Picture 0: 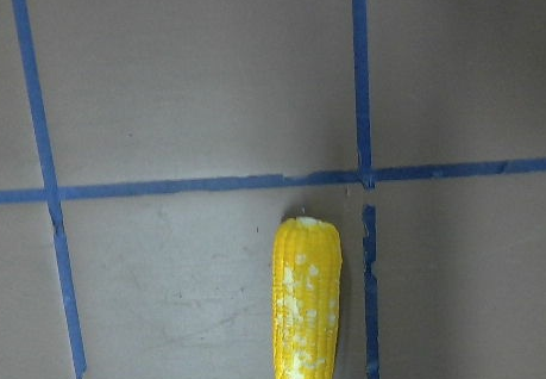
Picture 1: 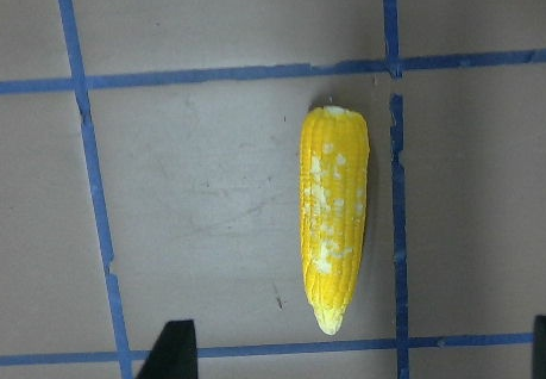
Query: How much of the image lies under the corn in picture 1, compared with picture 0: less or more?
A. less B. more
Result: B
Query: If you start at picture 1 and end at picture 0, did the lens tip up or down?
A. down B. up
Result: B
